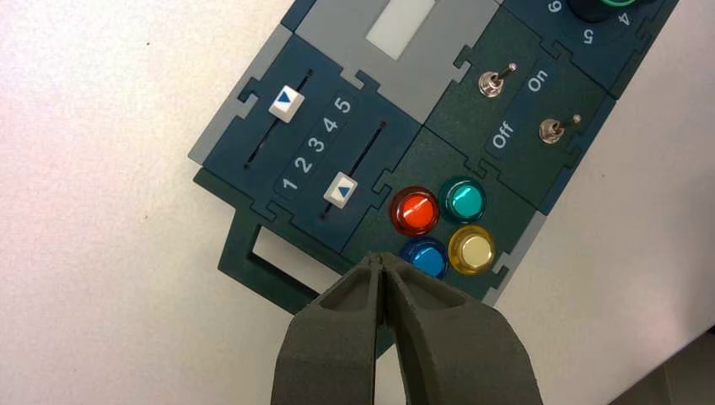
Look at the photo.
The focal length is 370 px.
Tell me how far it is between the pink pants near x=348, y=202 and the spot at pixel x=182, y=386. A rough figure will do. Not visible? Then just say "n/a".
n/a
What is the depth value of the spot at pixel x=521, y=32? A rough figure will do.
Approximately 0.24 meters.
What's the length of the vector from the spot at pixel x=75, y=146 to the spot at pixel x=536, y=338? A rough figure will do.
Around 0.38 meters, point to point.
